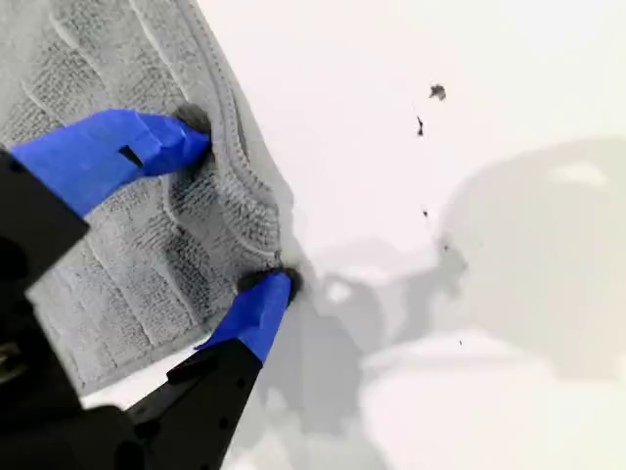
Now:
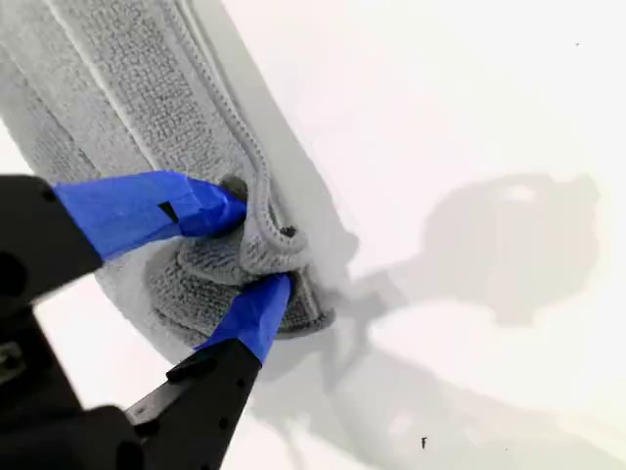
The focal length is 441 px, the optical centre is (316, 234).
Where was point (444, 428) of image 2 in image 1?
out of view
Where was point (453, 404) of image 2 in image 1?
out of view
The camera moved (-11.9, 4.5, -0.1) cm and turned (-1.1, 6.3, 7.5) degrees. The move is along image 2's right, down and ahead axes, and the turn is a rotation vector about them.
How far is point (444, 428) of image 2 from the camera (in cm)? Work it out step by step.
In image 1: out of view, so can't triangulate
Estimated depth ≈ 19.3 cm
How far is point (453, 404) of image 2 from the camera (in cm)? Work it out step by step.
In image 1: out of view, so can't triangulate
Estimated depth ≈ 18.9 cm
